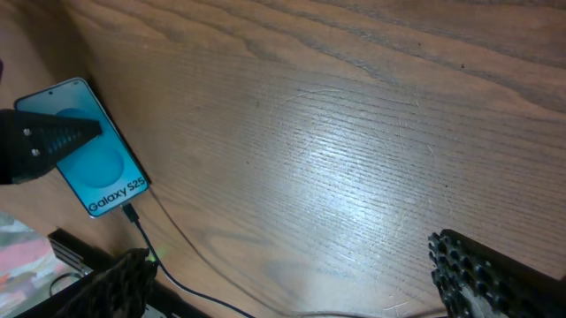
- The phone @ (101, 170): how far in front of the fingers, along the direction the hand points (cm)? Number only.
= 21.2
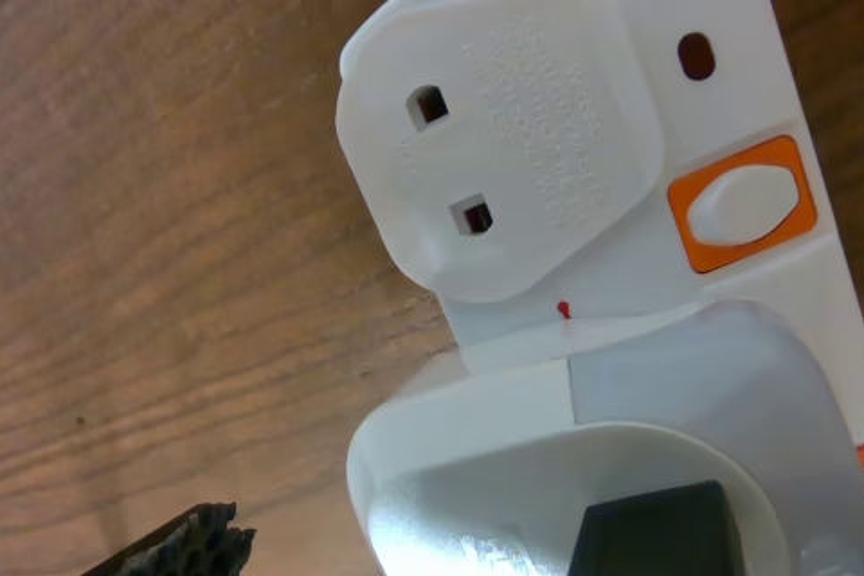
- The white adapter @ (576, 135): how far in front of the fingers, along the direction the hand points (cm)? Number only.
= 1.9
